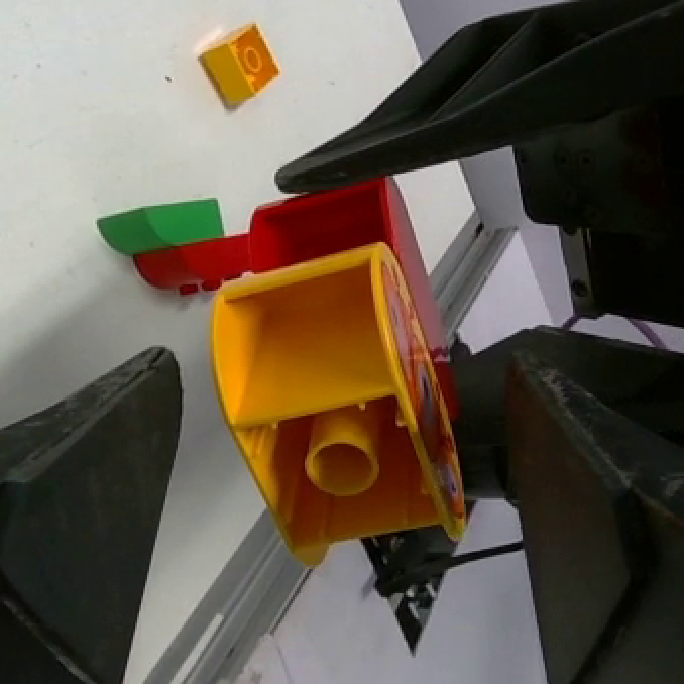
Input: Would moving the yellow-orange lego at pixel (323, 366) a bit to the right, as the camera sees it, bring it sideways closer to the green brick at pixel (170, 224)? Return JSON.
Output: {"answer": "no"}
Input: If a box is put right beside the green brick at pixel (170, 224) on its right-hand side in the picture, is it horizontally closer to the yellow-orange lego at pixel (323, 366) than the green brick at pixel (170, 224) is? Return JSON.
Output: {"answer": "yes"}
